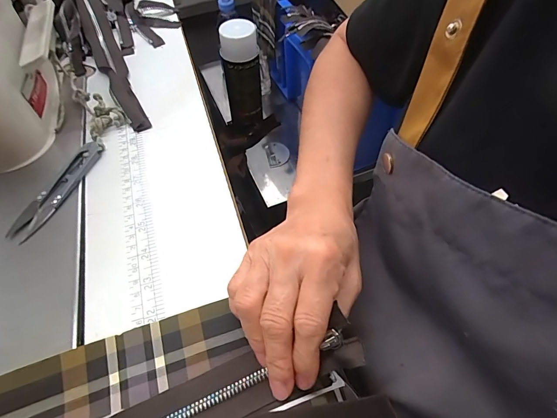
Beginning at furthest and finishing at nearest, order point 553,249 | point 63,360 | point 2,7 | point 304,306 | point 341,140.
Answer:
1. point 2,7
2. point 341,140
3. point 63,360
4. point 304,306
5. point 553,249

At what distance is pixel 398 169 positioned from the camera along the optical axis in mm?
226

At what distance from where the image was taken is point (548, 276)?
5.96 inches

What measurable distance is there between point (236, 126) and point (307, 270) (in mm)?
525

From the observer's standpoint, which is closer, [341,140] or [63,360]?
[63,360]

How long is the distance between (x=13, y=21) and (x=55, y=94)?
0.072 metres

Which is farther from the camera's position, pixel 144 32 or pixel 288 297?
pixel 144 32

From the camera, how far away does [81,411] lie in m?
0.202

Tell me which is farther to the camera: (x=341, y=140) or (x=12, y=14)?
(x=12, y=14)

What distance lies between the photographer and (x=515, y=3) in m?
0.175

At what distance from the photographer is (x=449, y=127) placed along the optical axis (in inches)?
7.82

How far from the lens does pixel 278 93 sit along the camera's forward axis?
2.537ft

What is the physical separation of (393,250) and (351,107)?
0.419ft

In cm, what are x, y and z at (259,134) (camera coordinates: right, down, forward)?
(-3.7, -14.7, 68.1)

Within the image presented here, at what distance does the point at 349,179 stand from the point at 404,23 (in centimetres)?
12.3

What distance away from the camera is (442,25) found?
0.699ft

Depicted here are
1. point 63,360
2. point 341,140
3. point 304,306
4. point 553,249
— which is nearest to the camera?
point 553,249

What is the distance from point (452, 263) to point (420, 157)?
6.3 cm

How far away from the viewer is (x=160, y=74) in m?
0.430

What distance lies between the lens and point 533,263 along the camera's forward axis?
0.155 meters

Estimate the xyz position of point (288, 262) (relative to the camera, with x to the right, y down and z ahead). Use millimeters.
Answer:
(6, 31, 196)

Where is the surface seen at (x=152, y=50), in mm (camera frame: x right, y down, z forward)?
(-156, -195, 427)

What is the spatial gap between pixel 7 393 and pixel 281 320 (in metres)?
0.170
